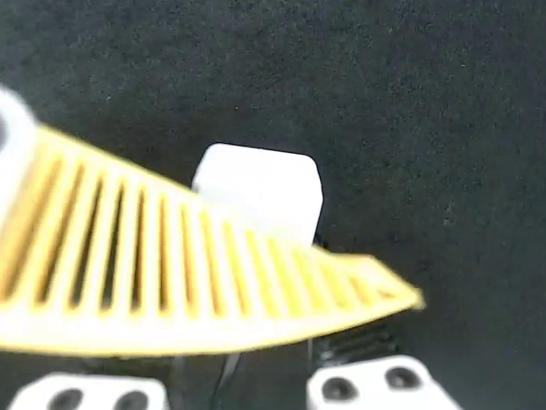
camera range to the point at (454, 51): 225mm.
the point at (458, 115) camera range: 229mm.
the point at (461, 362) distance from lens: 245mm.
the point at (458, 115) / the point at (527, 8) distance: 78mm.
